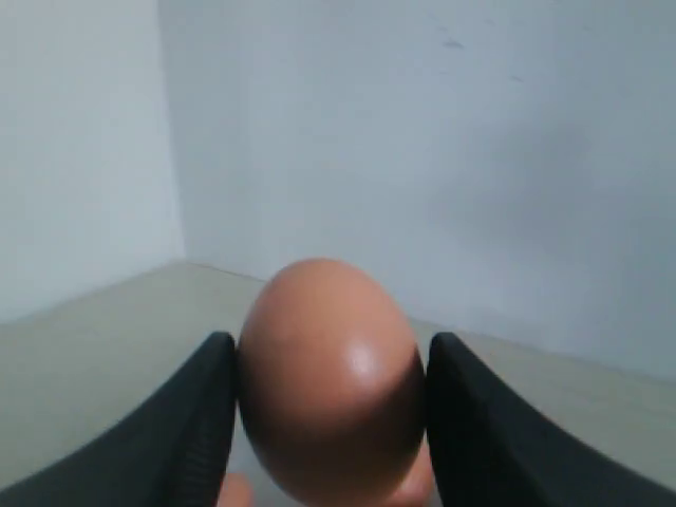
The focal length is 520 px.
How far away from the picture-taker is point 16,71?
628 millimetres

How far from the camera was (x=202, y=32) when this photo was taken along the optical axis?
27.24 inches

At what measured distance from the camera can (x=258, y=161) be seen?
0.698 m

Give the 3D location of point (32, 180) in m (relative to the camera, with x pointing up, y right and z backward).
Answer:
(0.066, -0.388, -0.670)

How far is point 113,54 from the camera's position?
710 millimetres

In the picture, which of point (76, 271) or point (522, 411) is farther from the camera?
point (76, 271)

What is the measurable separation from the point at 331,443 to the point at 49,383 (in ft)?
1.815

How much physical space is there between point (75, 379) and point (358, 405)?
544mm

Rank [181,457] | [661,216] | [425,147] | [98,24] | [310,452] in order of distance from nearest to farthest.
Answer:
[181,457], [310,452], [661,216], [425,147], [98,24]

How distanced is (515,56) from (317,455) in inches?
17.47

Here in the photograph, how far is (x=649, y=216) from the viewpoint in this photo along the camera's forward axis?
1.438 ft

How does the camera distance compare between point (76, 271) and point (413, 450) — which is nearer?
point (413, 450)

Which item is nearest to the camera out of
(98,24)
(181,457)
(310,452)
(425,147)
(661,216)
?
(181,457)

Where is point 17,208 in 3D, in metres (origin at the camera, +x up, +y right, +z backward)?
(0.029, -0.404, -0.666)

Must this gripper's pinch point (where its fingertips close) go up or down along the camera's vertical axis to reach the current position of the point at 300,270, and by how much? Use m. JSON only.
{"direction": "up", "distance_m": 0.023}

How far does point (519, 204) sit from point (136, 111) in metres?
0.546

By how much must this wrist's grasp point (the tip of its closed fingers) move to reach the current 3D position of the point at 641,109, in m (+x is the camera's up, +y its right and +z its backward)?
(0.129, 0.243, -0.298)

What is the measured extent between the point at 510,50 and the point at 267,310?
430 mm

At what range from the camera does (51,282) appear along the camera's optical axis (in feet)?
2.370

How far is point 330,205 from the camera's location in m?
0.644

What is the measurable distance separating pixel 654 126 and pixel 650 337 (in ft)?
0.623

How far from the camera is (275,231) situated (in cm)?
71.8

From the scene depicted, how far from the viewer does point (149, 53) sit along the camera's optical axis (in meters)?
0.750

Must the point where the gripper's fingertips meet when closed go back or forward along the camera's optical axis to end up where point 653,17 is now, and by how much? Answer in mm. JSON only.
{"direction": "forward", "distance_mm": 273}

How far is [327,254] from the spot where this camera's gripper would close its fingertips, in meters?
0.553

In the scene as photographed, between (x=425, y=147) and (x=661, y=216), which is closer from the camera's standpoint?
(x=661, y=216)

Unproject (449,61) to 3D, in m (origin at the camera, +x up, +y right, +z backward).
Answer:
(0.163, 0.108, -0.501)
